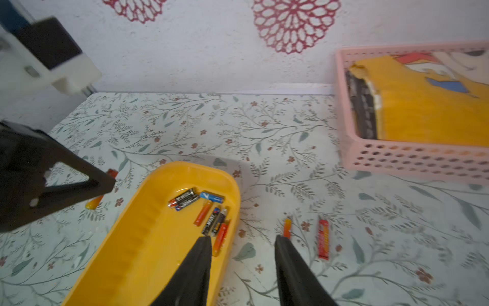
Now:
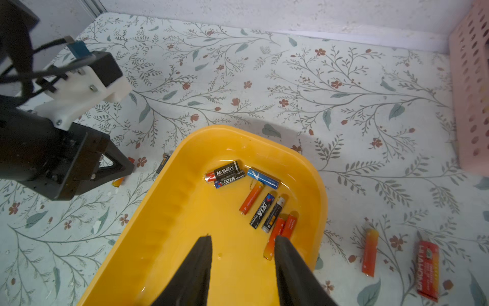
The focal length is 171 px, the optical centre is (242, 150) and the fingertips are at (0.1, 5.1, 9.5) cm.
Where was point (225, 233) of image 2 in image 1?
[183, 243]
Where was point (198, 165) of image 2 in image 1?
[162, 196]
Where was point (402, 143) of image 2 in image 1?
[307, 157]
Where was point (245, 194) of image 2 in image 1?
[198, 211]
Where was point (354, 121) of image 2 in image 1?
[276, 147]
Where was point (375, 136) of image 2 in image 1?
[290, 155]
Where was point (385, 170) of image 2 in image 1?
[297, 177]
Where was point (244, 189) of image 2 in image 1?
[198, 208]
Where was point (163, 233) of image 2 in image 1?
[133, 253]
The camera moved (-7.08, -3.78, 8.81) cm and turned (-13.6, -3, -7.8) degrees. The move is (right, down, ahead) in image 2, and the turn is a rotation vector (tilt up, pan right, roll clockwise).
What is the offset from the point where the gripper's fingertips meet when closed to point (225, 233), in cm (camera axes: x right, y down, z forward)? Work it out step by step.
Same point in image 1: (183, 243)
Lens distortion: small
Corrected for the turn = (183, 243) rotated by (13.6, 3, 7.8) degrees = (189, 188)
Parallax in y = 188 - 233 = -45 px
Pixels from centre = 188 - 150 = 38 px
Depth = (focal length × move down - pixels from centre × move ahead) / parallax = (171 × (-3.78) - 38 × 8.81) / (-45) = (-646.38 - 334.78) / (-45) = -981.16 / (-45) = 21.8 cm
Right of the camera ≈ -2.1 cm
Down from the camera ≈ 9.9 cm
Offset = (right, down, depth) - fingertips = (-2.1, 9.9, 21.8) - (0.1, 5.1, 9.5) = (-2.2, 4.8, 12.3) cm
Would the fingertips close on that exact spot? no
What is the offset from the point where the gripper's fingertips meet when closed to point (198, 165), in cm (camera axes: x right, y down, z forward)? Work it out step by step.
Same point in image 1: (162, 196)
Lens distortion: small
Corrected for the turn = (162, 196) rotated by (13.6, 3, 7.8) degrees = (172, 144)
Parallax in x = 172 - 198 = -26 px
Pixels from centre = 172 - 242 = -70 px
Depth = (focal length × move right - pixels from centre × move ahead) / parallax = (171 × (-7.08) - (-70) × 8.81) / (-26) = (-1210.68 - (-616.7)) / (-26) = -593.98 / (-26) = 22.8 cm
Right of the camera = (x - centre x) × depth / focal length = (198 - 242) × 22.8 / 171 = -5.9 cm
Down from the camera = (y - centre y) × depth / focal length = (165 - 150) × 22.8 / 171 = 2.0 cm
Offset = (right, down, depth) - fingertips = (-5.9, 2.0, 22.8) - (0.1, 5.1, 9.5) = (-6.0, -3.1, 13.3) cm
Would the fingertips close on that exact spot? no
